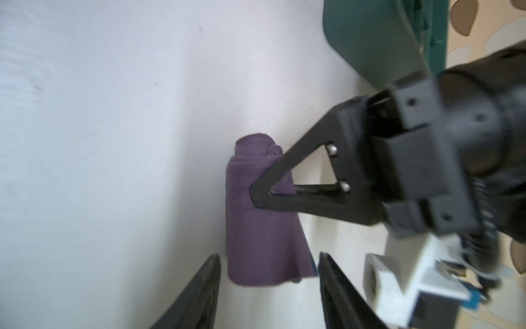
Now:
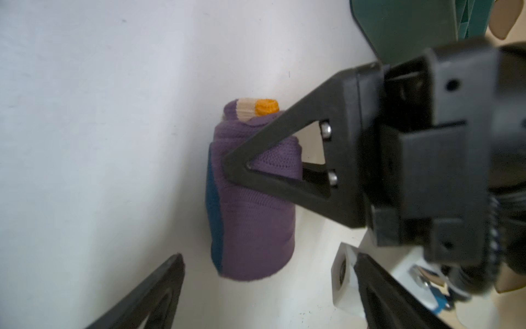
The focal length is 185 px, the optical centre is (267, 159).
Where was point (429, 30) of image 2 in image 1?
[394, 45]
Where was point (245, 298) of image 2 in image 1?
[271, 307]
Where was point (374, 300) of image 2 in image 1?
on the gripper
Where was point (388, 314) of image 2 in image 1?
on the gripper
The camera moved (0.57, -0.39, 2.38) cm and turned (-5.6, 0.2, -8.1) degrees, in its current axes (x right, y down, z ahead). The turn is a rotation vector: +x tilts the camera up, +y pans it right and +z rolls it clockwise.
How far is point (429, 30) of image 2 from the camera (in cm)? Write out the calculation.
Match in image 1: (394, 45)
Lens distortion: small, but non-square pixels can throw off triangulation
Depth by eye ≈ 18.8 cm
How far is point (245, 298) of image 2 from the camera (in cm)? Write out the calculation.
Match in image 1: (271, 307)
Lens distortion: small, but non-square pixels can throw off triangulation
Depth by eye ≈ 18.2 cm
